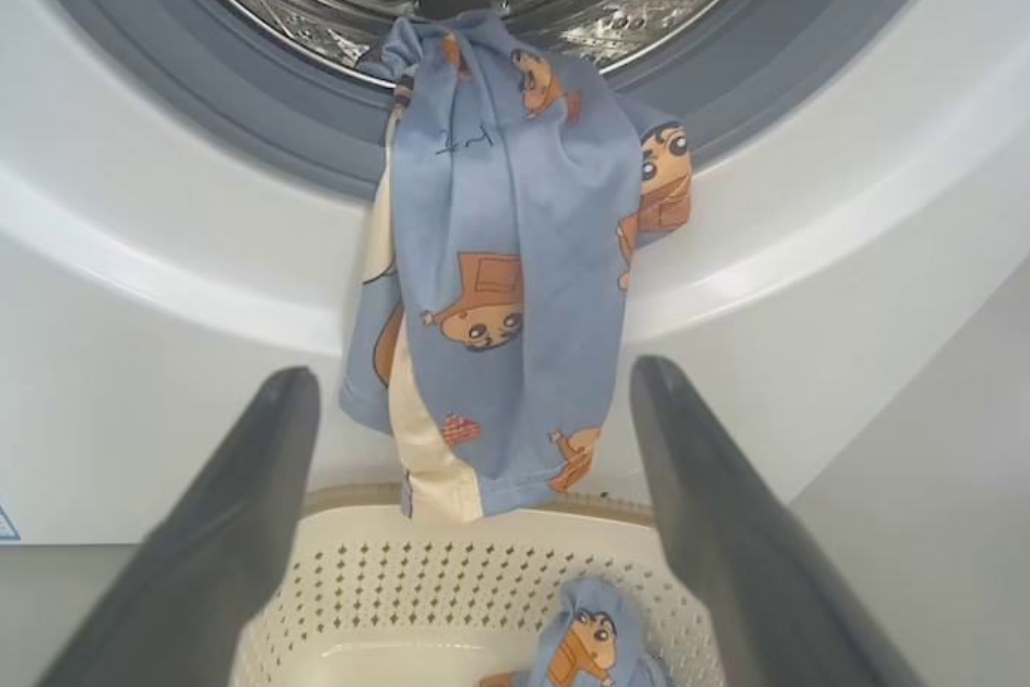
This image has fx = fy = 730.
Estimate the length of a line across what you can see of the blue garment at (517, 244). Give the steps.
Physical span: about 21.7 cm
Edges: (502, 510), (529, 48)
Span in the image = sqrt((529 - 502)^2 + (510 - 48)^2) = 463 px
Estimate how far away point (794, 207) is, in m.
0.33
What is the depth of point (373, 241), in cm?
30.0
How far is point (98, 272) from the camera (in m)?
0.29
